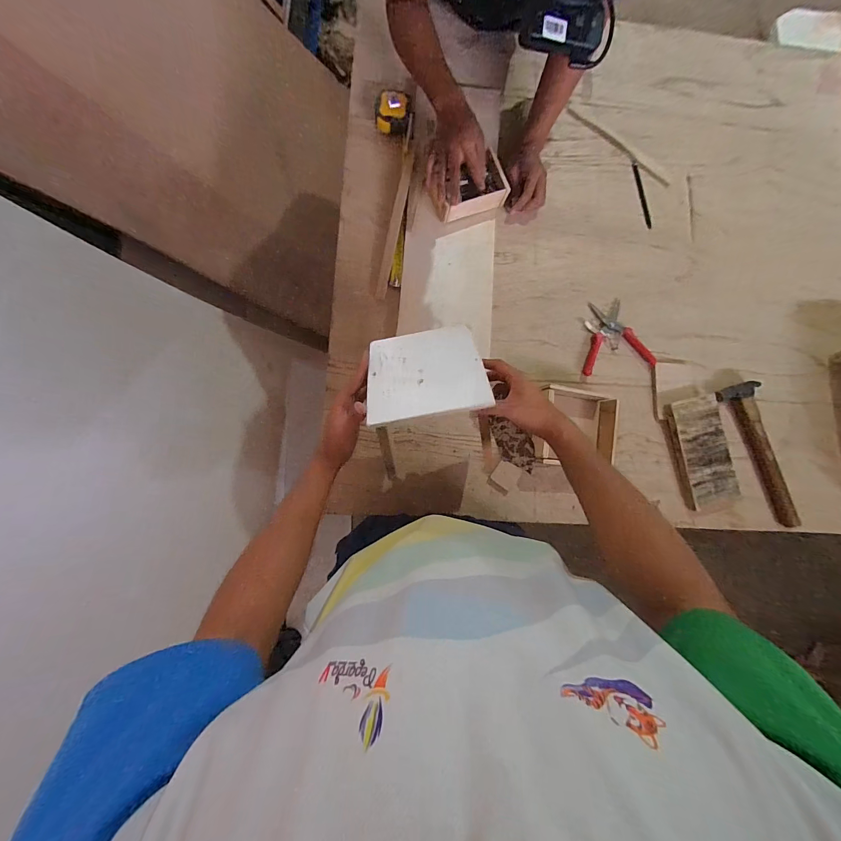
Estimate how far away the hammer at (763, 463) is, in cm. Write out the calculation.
Edges: (742, 382), (784, 527)
Physical size parallel to the image plane ≈ 30.7 cm
Size in pixels = √((784 − 742)² + (527 − 382)²) = 151 px
Focal length ≈ 350 px
Depth = focal length × physical size / size in pixels = 350 × 30.7 / 151 = 71.2 cm
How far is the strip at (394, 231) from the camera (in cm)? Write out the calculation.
Edges: (412, 145), (379, 298)
Physical size parallel to the image plane ≈ 32.9 cm
Size in pixels = √((412 − 379)² + (298 − 145)²) = 157 px
Depth = focal length × physical size / size in pixels = 350 × 32.9 / 157 = 73.3 cm
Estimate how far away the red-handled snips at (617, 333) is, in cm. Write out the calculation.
Edges: (589, 302), (589, 376)
Physical size parallel to the image plane ≈ 15.7 cm
Size in pixels = 376 − 302 = 74 px
Depth = focal length × physical size / size in pixels = 350 × 15.7 / 74 = 74.3 cm
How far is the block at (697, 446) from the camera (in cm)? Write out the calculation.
Edges: (687, 398), (715, 510)
Physical size parallel to the image plane ≈ 22.8 cm
Size in pixels = √((715 − 687)² + (510 − 398)²) = 115 px
Depth = focal length × physical size / size in pixels = 350 × 22.8 / 115 = 69.4 cm
